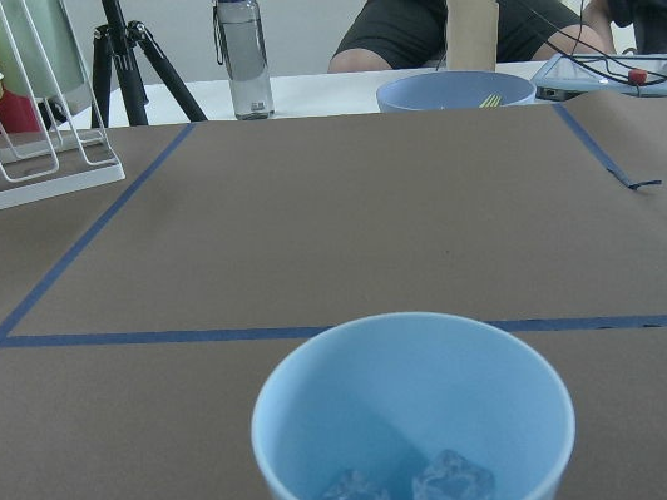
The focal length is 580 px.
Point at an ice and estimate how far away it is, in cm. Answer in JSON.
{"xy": [451, 491], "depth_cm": 18.0}
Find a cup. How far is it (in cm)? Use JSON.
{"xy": [385, 391], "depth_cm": 18.3}
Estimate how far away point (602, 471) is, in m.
0.228
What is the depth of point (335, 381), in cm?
17.3
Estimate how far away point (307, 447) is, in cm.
17.1
